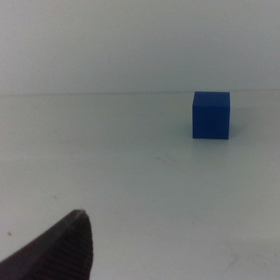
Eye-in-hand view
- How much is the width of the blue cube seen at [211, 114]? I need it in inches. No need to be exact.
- About 2 in
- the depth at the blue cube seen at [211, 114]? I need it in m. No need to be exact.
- About 0.47 m
